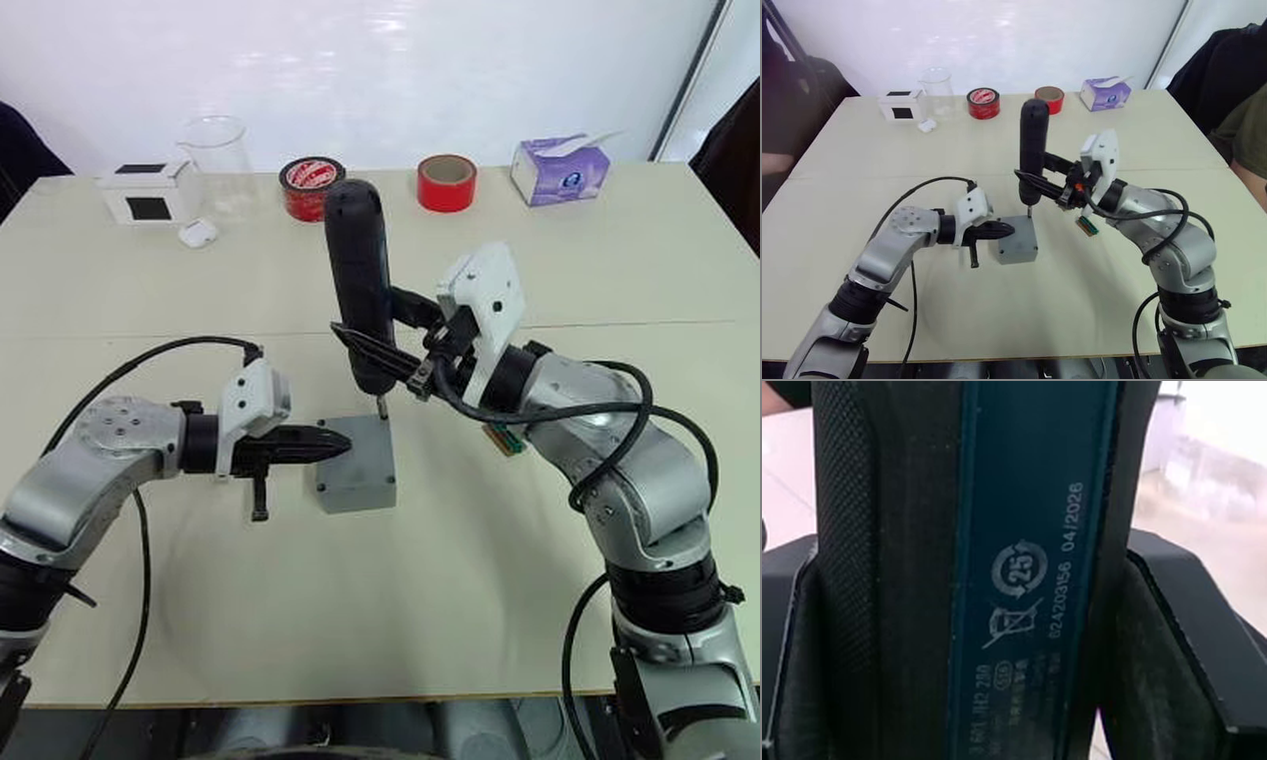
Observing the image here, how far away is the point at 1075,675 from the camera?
0.256 feet

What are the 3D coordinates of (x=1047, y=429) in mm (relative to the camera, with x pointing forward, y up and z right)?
(64, 13, 3)

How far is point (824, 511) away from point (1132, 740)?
0.136 feet

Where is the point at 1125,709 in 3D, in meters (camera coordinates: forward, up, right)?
(0.080, -0.015, 0.012)

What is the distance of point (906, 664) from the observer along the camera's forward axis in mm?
71

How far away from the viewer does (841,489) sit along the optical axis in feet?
0.219

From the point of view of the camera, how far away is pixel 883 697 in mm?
74

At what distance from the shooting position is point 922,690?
73mm

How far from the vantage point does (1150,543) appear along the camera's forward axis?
0.275ft

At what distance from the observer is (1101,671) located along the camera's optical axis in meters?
0.082

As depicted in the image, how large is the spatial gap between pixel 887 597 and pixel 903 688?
0.011 m

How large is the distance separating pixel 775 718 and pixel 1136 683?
3.8 cm

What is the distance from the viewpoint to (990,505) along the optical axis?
65mm

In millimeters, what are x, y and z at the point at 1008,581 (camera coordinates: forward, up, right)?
(69, -1, -1)

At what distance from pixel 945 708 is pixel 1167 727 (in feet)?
0.073

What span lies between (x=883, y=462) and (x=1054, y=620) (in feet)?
0.080

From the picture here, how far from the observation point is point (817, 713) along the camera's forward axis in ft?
0.242
